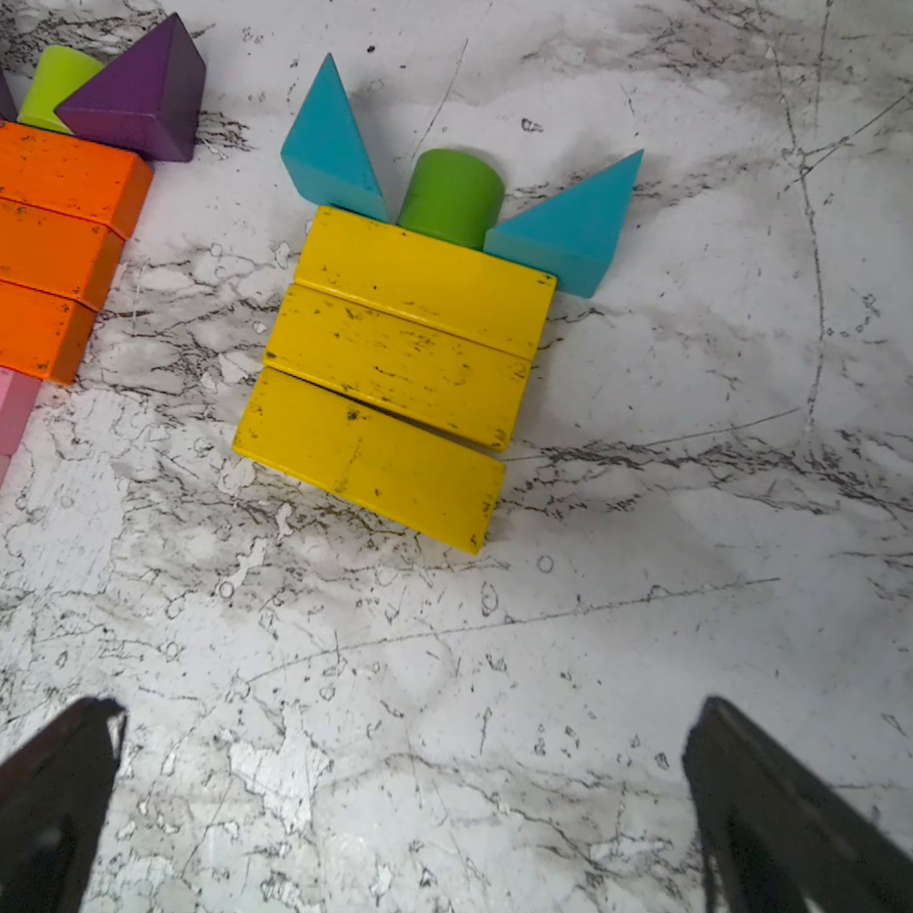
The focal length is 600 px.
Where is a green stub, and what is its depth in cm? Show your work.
Pixel: (452, 205)
Endpoints: (410, 182), (499, 211)
Size in pixels = √((499 - 410)² + (211 - 182)²) = 94 px
Real size ≈ 3.4 cm
Depth = focal length × real size / size in pixels = 600 × 3.4 / 94 = 21.7 cm
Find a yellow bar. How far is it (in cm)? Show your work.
Pixel: (339, 445)
Endpoints: (247, 408), (491, 510)
Size in pixels = √((491 - 247)² + (510 - 408)²) = 264 px
Real size ≈ 9.0 cm
Depth = focal length × real size / size in pixels = 600 × 9.0 / 264 = 20.5 cm
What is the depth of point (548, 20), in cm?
24.6
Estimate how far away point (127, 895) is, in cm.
19.8
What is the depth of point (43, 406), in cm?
23.4
